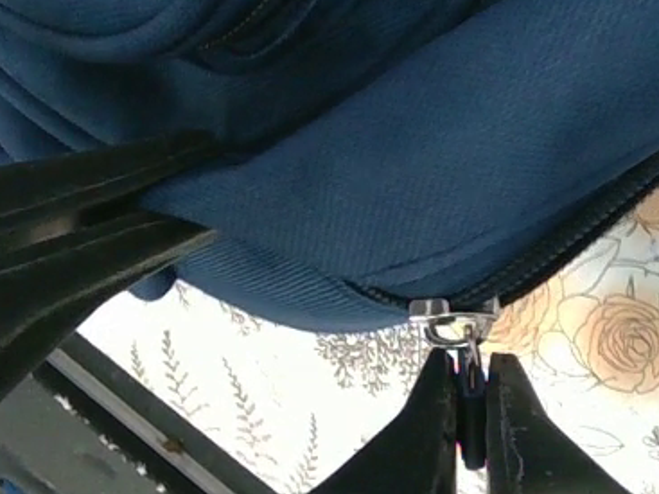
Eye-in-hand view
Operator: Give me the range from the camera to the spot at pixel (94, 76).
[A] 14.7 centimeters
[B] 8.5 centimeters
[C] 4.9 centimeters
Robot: A
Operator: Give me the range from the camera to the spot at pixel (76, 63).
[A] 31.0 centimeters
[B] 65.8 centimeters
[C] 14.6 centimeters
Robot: C
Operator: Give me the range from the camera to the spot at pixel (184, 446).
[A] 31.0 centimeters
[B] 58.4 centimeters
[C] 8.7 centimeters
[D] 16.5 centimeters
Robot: A
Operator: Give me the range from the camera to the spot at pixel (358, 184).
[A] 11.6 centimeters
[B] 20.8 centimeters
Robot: A
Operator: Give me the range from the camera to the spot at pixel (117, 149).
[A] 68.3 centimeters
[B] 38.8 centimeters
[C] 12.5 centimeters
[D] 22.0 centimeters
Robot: C
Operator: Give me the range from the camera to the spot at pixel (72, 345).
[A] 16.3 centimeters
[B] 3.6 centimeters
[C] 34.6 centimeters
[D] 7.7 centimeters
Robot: C
